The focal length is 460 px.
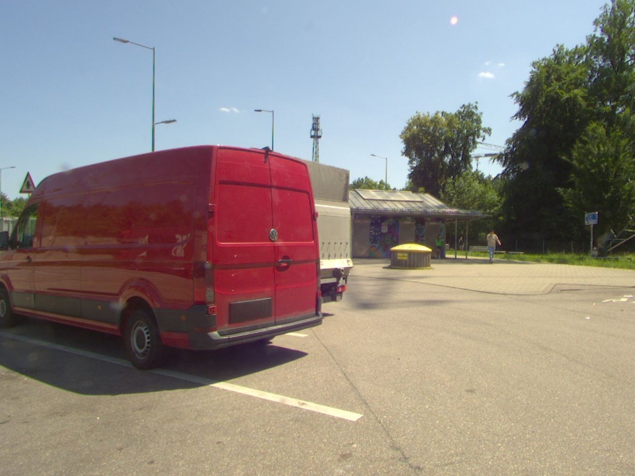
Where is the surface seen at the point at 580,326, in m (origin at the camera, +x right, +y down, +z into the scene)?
(4.59, 1.49, 7.78)

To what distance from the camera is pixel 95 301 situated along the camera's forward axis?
20.6 ft

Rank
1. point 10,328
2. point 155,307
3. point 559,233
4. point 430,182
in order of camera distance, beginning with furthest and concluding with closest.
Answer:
point 430,182 > point 559,233 > point 10,328 > point 155,307

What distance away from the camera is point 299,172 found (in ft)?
19.8

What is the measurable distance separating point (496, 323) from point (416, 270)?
11.9m

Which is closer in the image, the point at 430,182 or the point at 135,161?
the point at 135,161

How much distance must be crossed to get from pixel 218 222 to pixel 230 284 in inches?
25.6

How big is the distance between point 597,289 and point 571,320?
617 cm

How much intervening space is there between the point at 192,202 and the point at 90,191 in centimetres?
233

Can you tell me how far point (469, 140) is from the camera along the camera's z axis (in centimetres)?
6185

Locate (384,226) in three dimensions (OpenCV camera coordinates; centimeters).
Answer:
(429, -72, 2939)

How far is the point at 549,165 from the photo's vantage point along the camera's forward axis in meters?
49.0

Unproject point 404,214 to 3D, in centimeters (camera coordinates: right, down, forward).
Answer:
(521, -138, 2752)

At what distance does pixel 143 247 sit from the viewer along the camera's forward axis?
5607 mm

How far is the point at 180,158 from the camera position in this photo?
538cm

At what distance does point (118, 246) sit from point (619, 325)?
8099 millimetres

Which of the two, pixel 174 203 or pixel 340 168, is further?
pixel 340 168

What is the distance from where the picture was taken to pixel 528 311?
946 cm

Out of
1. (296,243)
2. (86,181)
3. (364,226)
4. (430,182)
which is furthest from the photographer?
(430,182)

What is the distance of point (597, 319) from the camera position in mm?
8395

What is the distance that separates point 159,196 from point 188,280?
113 cm

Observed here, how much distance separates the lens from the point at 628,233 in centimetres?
4539

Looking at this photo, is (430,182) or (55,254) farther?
(430,182)
